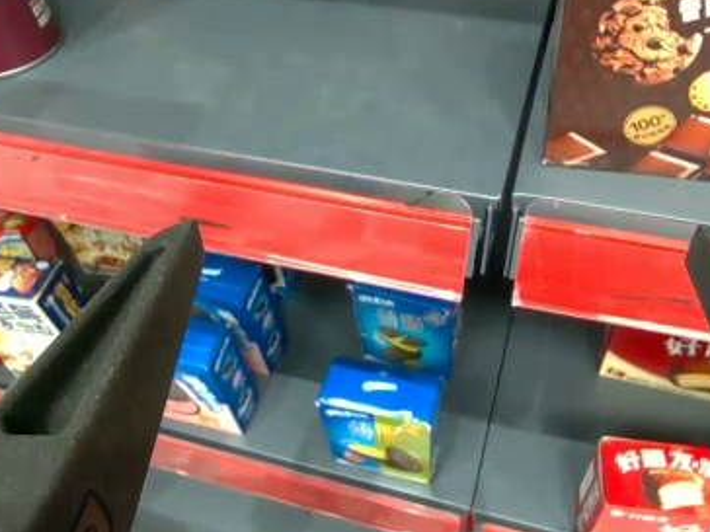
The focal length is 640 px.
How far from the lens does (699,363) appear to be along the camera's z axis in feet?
1.965

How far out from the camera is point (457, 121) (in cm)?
30.7

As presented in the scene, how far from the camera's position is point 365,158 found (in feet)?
0.972

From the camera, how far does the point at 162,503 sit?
2.675ft

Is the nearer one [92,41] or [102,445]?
[102,445]

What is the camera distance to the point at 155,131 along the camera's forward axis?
1.051ft

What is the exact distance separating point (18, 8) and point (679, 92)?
329mm

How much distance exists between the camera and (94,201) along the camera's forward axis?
1.080 feet

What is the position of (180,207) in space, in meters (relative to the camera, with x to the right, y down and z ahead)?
(-0.083, -0.028, 0.315)

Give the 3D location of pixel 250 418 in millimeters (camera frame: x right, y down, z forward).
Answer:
(-104, 154, 656)

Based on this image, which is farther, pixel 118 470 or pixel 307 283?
pixel 307 283

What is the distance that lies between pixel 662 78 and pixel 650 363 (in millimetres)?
465

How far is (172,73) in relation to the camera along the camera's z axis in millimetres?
351

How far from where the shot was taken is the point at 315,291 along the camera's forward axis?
75.5 centimetres

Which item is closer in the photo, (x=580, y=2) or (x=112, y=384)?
(x=112, y=384)

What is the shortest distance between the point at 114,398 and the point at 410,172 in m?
0.219

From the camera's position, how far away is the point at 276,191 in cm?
29.4

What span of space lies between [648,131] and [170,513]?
2.441 feet

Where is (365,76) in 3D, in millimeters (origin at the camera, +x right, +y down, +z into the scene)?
(6, -99, 335)

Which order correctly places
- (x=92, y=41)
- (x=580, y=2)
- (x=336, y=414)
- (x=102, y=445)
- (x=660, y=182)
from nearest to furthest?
(x=102, y=445) < (x=580, y=2) < (x=660, y=182) < (x=92, y=41) < (x=336, y=414)

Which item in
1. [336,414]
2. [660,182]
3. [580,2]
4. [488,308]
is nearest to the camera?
[580,2]

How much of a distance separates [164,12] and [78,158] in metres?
0.127

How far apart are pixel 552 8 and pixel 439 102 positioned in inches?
4.50
